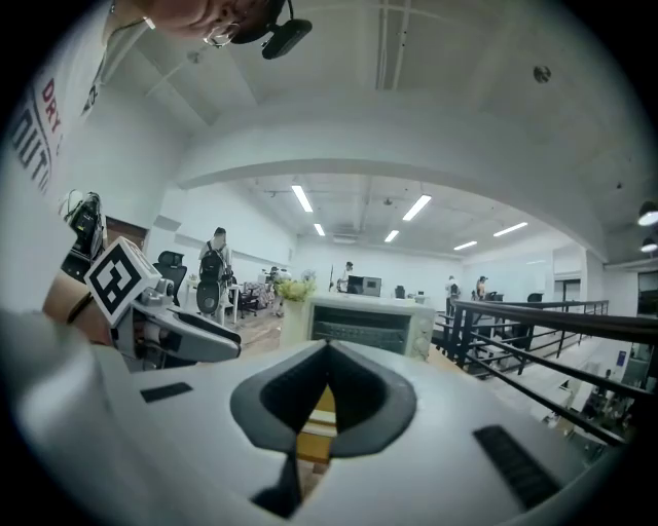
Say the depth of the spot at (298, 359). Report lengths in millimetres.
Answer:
81 mm.
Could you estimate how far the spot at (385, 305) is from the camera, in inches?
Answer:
17.6 in.
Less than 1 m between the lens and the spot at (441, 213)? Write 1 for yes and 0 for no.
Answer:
0
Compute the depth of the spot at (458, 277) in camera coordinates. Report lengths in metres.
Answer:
4.485 m.
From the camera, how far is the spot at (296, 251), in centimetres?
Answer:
519.2 cm.
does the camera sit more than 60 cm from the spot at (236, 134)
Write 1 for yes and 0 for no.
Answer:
1
